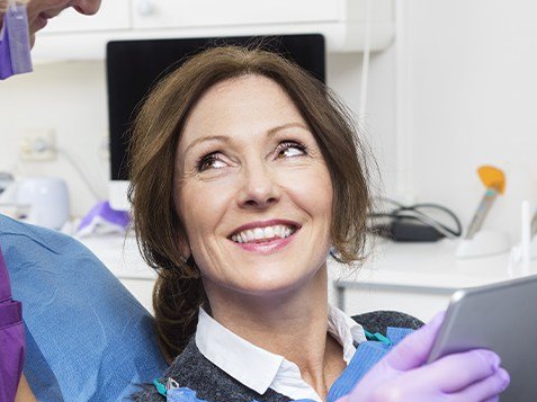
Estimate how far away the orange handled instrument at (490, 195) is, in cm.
267.4
